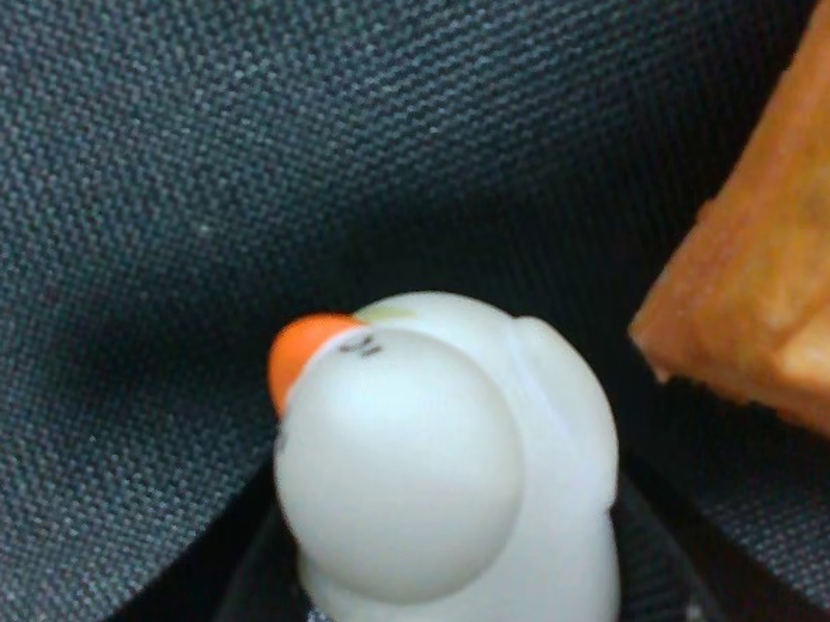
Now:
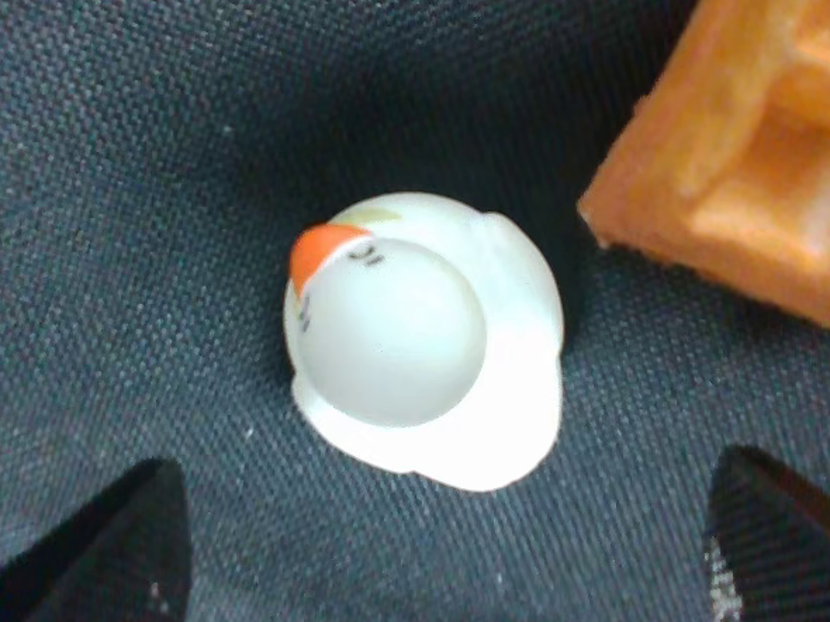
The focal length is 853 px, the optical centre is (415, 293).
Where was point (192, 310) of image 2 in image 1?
[155, 443]
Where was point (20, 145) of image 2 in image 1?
out of view
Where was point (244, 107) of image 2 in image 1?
[225, 203]
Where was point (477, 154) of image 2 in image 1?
[501, 260]
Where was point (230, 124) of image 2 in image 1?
[208, 223]
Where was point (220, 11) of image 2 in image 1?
[199, 92]
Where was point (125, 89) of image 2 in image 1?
[82, 182]
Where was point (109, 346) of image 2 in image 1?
[52, 487]
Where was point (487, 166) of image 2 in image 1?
[512, 274]
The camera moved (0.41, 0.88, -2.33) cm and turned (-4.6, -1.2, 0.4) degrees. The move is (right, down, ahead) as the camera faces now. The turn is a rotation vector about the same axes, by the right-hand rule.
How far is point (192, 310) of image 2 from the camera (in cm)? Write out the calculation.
Match in image 1: (155, 443)
Lens distortion: small
With the camera's turn undone = (155, 443) rotated by (4.6, 1.2, -0.4) degrees = (178, 374)
Parallax in y = 374 - 310 = 64 px
Pixels from centre = 374 - 293 = 81 px
Depth = (focal length * move down - pixels from centre * move ahead) / parallax = (853 * 0.88 - 81 * (-2.33)) / 64 = (750.64 - (-188.73)) / 64 = 939.37 / 64 = 14.7 cm
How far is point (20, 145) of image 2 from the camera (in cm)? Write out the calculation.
Match in image 1: out of view, so can't triangulate
Depth: about 13.8 cm
